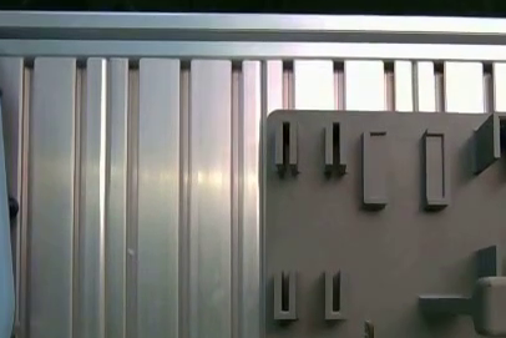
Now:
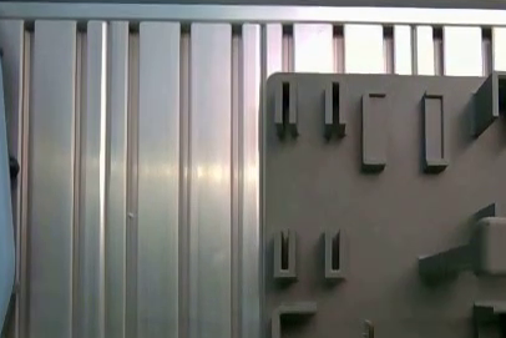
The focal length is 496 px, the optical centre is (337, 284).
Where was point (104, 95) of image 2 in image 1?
[103, 132]
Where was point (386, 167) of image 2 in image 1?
[387, 206]
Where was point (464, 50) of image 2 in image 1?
[465, 85]
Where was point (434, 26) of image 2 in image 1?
[435, 62]
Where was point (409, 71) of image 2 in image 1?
[410, 106]
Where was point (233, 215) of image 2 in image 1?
[233, 250]
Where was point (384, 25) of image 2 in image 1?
[385, 60]
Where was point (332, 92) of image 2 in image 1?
[332, 133]
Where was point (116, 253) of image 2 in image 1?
[116, 292]
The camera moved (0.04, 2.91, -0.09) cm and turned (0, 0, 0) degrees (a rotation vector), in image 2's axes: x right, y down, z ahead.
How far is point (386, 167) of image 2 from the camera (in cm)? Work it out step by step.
Match in image 1: (387, 206)
Lens distortion: small
Without the rotation = (387, 206) rotated by (0, 0, 0) degrees = (387, 206)
Disparity in y = 206 - 167 = 39 px
Pixels from centre = 206 - 284 = -78 px
Depth = (focal length * move down - pixels from centre * move ahead) / disparity = (496 * 2.91 - (-78) * (-0.09)) / 39 = (1443.36 - 7.02) / 39 = 1436.34 / 39 = 36.8 cm
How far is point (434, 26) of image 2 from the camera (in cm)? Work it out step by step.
Match in image 1: (435, 62)
Lens distortion: small
Without the rotation = (435, 62) rotated by (0, 0, 0) degrees = (435, 62)
Disparity in y = 62 - 26 = 36 px
Pixels from centre = 62 - 284 = -222 px
Depth = (focal length * move down - pixels from centre * move ahead) / disparity = (496 * 2.91 - (-222) * (-0.09)) / 36 = (1443.36 - 19.98) / 36 = 1423.38 / 36 = 39.5 cm
